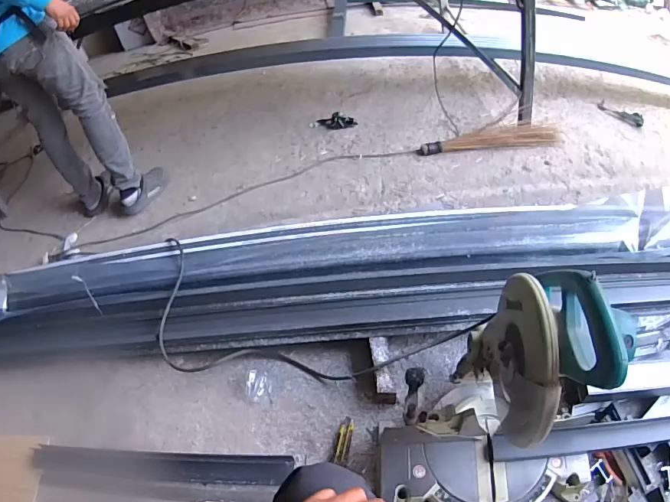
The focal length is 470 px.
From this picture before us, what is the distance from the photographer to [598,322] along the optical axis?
0.559m

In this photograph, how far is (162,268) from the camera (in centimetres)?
122.3

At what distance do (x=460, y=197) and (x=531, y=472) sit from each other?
916 mm

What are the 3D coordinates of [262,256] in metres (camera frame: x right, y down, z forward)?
(-0.191, 0.014, 1.231)

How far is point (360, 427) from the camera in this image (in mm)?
992

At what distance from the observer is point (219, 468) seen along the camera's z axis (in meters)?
0.930

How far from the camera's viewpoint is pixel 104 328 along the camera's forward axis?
1166 mm

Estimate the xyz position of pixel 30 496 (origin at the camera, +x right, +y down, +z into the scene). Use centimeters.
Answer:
(-73.6, 59.5, 86.3)

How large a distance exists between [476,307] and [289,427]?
516 millimetres

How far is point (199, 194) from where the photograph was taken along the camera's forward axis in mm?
1671

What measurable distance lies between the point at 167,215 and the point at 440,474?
1.255m

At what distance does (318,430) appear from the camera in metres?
0.991

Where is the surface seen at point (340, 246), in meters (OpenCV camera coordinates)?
(0.015, -0.013, 1.209)

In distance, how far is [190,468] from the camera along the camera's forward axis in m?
0.932

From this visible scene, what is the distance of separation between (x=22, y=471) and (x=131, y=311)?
1.765 ft

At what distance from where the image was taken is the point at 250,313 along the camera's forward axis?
1.176 m

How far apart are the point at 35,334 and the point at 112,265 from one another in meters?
0.313

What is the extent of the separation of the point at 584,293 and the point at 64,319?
1255 millimetres
